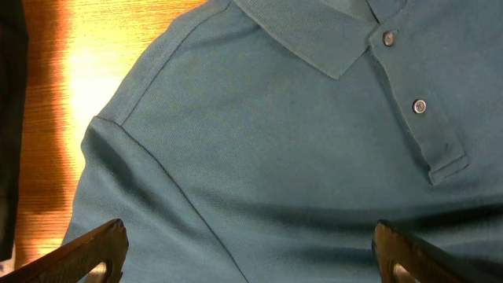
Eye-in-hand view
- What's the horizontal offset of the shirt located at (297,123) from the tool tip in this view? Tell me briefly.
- Approximately 3.9 centimetres to the right.
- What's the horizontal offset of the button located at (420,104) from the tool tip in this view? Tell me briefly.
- Approximately 14.0 centimetres to the right.
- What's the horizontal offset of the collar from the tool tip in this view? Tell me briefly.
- Approximately 5.8 centimetres to the right.
